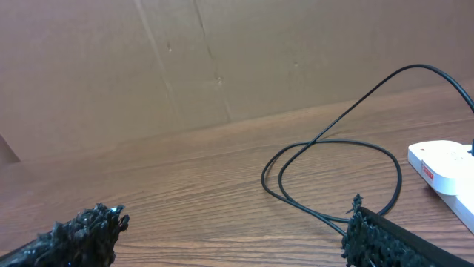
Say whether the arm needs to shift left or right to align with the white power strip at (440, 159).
I'm going with right.

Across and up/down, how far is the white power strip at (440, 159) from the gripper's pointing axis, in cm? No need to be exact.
Shift 25 centimetres to the right and 8 centimetres down.

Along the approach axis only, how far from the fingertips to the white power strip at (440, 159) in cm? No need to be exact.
Something like 18 centimetres.

